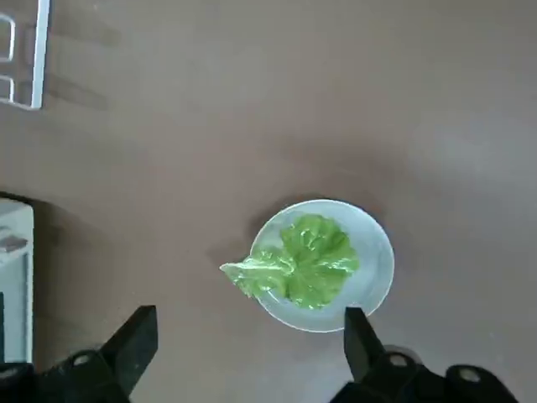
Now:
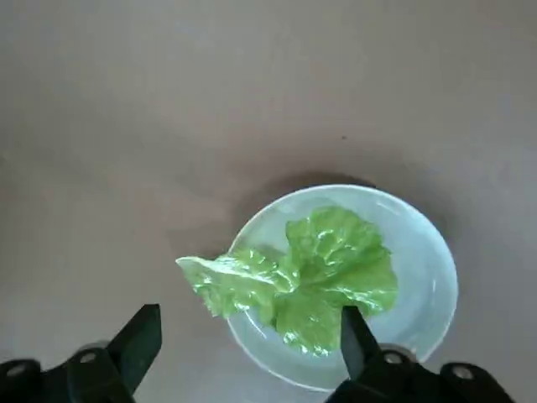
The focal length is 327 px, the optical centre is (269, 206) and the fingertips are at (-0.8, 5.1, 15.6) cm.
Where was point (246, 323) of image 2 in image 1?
[269, 298]
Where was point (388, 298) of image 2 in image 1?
[354, 263]
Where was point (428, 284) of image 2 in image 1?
[376, 251]
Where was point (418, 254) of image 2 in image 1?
[365, 234]
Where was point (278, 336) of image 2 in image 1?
[292, 302]
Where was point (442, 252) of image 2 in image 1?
[378, 229]
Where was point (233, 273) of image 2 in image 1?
[255, 267]
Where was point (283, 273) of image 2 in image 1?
[285, 261]
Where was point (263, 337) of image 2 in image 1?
[282, 304]
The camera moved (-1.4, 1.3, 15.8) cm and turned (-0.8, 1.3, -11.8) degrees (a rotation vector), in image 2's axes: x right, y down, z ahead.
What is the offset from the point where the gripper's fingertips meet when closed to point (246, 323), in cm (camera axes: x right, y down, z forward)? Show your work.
Same point in image 1: (269, 298)
Lens distortion: small
Corrected for the turn = (269, 298) rotated by (0.8, -1.3, 11.8) degrees = (243, 291)
Parallax in y = 291 − 323 = -32 px
Pixels from centre = 291 − 206 = 85 px
Depth = (focal length × move down − pixels from centre × move ahead) ÷ parallax = (327 × 1.3 − 85 × 15.8) ÷ (-32) = (425.1 − 1343) ÷ (-32) = -917.9 ÷ (-32) = 28.7 cm
Right of the camera = (x − centre x) × depth ÷ focal length = (246 − 269) × 28.7 ÷ 327 = -2.0 cm
Down from the camera = (y − centre y) × depth ÷ focal length = (323 − 206) × 28.7 ÷ 327 = 10.3 cm
From the fingertips = (right, down, depth) − fingertips = (-2.0, 10.3, 28.7) − (-0.8, 5.1, 15.6) = (-1.2, 5.2, 13.1) cm
Between the fingers? no
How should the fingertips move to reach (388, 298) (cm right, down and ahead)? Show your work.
Same point in image 1: (354, 263)
Lens distortion: small
Corrected for the turn = (354, 263) rotated by (0.8, -1.3, 11.8) degrees = (333, 273)
Parallax in x = 333 − 388 = -55 px
Pixels from centre = 333 − 269 = 64 px
Depth = (focal length × move right − pixels from centre × move ahead) ÷ parallax = (327 × (-1.4) − 64 × 15.8) ÷ (-55) = (-457.8 − 1011.2) ÷ (-55) = -1469 ÷ (-55) = 26.7 cm
Right of the camera = (x − centre x) × depth ÷ focal length = (388 − 269) × 26.7 ÷ 327 = 9.7 cm
Down from the camera = (y − centre y) × depth ÷ focal length = (298 − 206) × 26.7 ÷ 327 = 7.5 cm
From the fingertips = (right, down, depth) − fingertips = (9.7, 7.5, 26.7) − (-0.8, 5.1, 15.6) = (10.5, 2.4, 11.1) cm
Between the fingers? no
